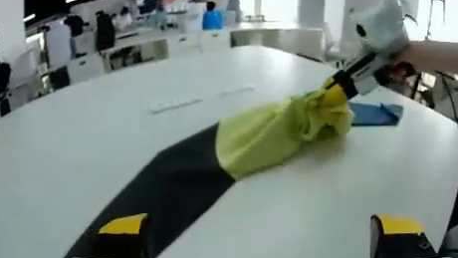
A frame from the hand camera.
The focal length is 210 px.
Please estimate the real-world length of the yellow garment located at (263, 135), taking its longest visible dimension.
Approx. 22.7 cm
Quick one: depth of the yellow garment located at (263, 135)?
Approx. 34.2 cm
